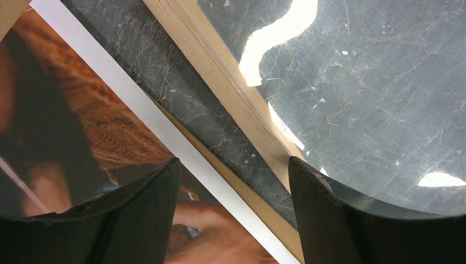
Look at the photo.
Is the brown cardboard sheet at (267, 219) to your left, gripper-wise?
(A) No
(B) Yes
A

